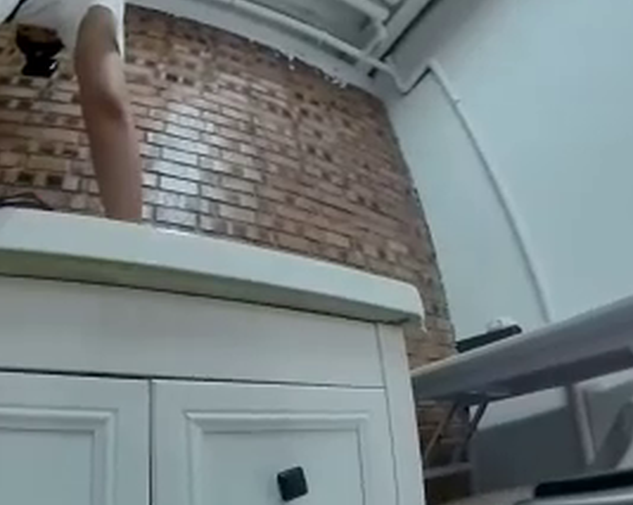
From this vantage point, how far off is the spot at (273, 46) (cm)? Approximately 175.8 cm.
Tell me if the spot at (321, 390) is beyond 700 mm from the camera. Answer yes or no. No.
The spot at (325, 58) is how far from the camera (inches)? Approximately 77.2 in.
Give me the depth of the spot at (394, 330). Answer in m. Approximately 0.491 m.
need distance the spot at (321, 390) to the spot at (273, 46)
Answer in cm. Approximately 181.8 cm.
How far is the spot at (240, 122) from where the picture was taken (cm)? Approximately 130.3 cm.
